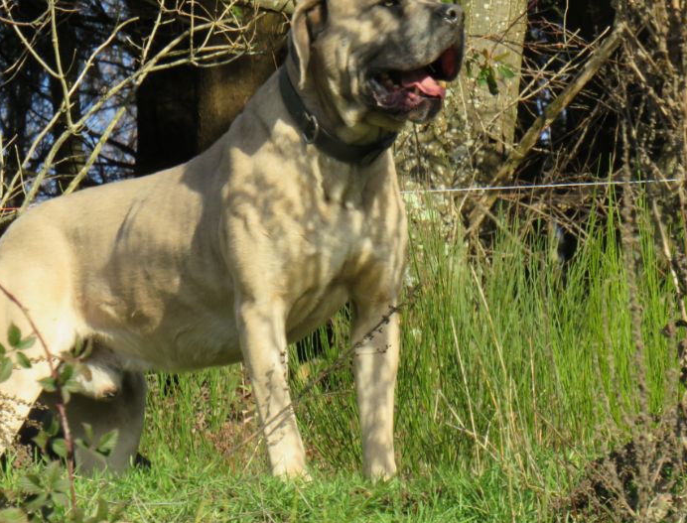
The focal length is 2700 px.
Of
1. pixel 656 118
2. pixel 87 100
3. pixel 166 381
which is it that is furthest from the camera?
pixel 87 100

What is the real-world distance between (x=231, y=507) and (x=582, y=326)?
4367 millimetres

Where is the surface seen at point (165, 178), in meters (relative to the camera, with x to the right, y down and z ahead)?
(-0.77, -0.36, 11.71)

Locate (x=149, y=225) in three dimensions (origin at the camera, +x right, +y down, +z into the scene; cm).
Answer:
(-82, -15, 1141)

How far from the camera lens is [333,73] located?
34.0 feet

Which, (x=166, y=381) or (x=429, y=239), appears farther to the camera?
(x=166, y=381)

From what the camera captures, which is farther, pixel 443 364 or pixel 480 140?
pixel 480 140

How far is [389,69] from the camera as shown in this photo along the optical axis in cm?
1020

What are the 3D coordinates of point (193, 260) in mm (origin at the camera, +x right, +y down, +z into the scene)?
(-614, -4, 11033)

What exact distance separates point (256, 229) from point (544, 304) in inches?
111

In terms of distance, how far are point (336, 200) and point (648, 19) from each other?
4.02m

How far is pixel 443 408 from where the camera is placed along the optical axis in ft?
38.4

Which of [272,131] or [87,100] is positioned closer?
[272,131]

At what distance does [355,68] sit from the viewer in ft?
33.7

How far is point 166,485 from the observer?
9205mm

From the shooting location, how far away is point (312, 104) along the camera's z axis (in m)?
10.5

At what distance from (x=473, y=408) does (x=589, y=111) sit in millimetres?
9476

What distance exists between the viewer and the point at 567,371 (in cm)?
1168

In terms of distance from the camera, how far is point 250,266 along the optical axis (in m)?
10.1

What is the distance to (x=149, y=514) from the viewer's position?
835 centimetres

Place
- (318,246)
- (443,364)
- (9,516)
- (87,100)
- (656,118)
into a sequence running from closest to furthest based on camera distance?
(9,516) → (656,118) → (318,246) → (443,364) → (87,100)

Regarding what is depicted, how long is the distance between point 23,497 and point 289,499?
300 cm

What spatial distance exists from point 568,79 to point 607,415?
12470 mm
